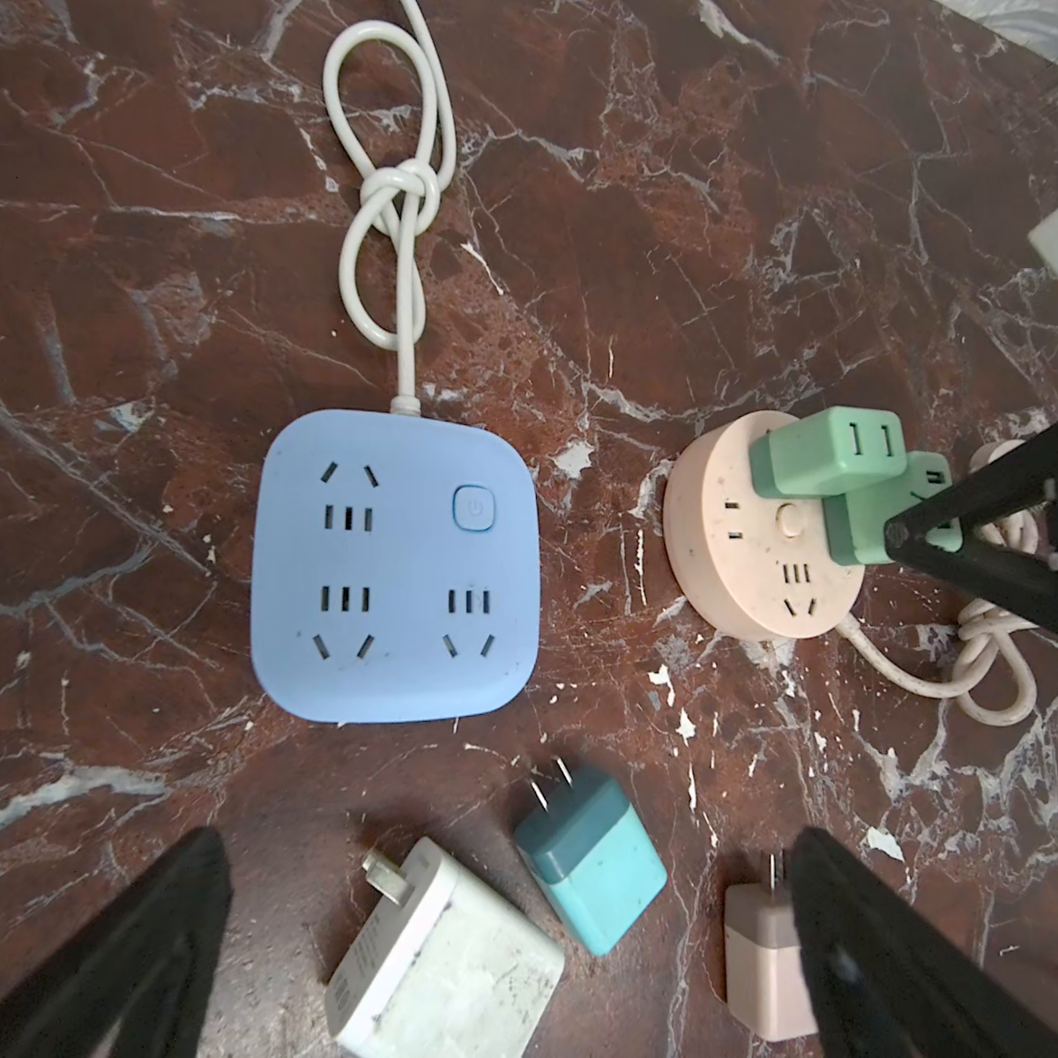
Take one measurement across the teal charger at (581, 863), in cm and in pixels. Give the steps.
Actual size ≈ 4.3 cm
Endpoints: (542, 888), (643, 825)
Size in pixels = √((643 - 542)² + (888 - 825)²) = 119 px
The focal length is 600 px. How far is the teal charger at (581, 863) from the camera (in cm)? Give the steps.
Depth = focal length × actual size / size in pixels = 600 × 4.3 / 119 = 21.7 cm
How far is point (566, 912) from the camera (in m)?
0.21
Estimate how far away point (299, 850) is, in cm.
20.3
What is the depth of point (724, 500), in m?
0.26
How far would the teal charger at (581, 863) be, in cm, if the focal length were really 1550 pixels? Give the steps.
Depth = focal length × actual size / size in pixels = 1550 × 4.3 / 119 = 56.0 cm
